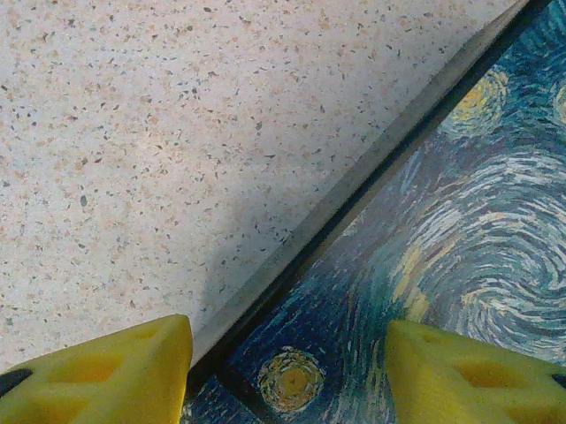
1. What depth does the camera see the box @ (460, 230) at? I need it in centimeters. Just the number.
9.2
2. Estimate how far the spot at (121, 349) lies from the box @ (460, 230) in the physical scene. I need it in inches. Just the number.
3.4
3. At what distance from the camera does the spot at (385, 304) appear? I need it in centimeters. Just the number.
9.1
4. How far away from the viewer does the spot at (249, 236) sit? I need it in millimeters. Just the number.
176
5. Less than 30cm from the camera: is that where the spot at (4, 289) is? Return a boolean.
True
